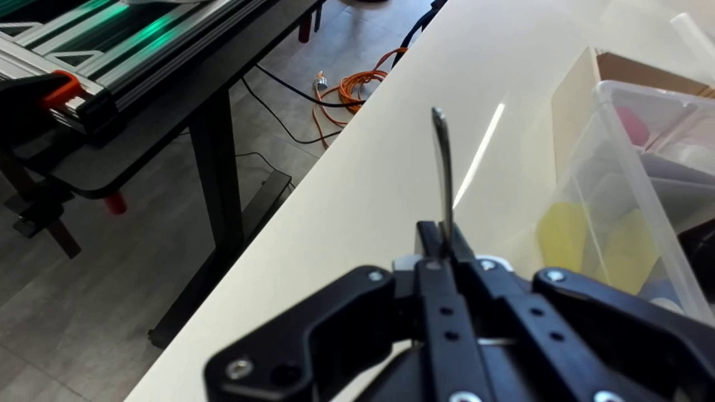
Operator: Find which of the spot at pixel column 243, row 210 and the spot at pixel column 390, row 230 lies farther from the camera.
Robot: The spot at pixel column 243, row 210.
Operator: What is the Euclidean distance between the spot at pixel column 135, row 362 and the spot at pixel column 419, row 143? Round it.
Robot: Approx. 97 centimeters.
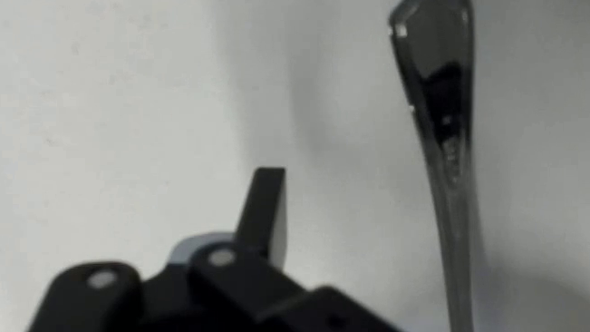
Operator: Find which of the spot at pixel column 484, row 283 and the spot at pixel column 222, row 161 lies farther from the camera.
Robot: The spot at pixel column 484, row 283.
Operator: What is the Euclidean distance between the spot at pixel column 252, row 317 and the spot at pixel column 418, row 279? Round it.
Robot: Approx. 13 centimeters.
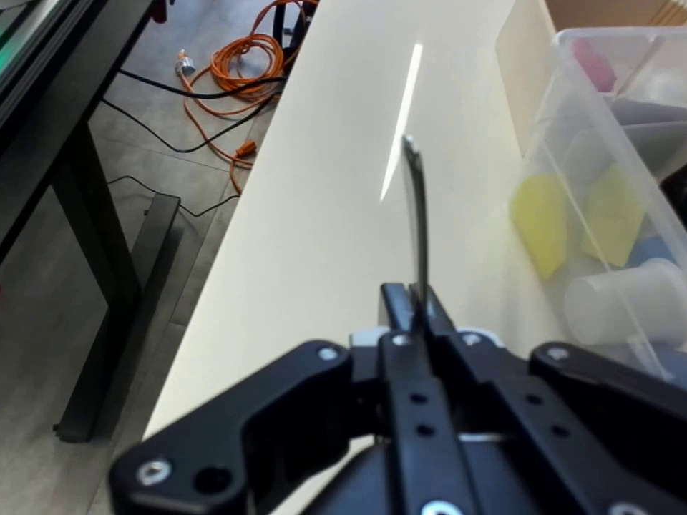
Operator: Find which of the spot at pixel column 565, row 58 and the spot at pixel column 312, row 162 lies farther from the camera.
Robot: The spot at pixel column 312, row 162.
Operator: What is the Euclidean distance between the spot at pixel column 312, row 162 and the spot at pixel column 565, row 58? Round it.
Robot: Approx. 16 centimeters.
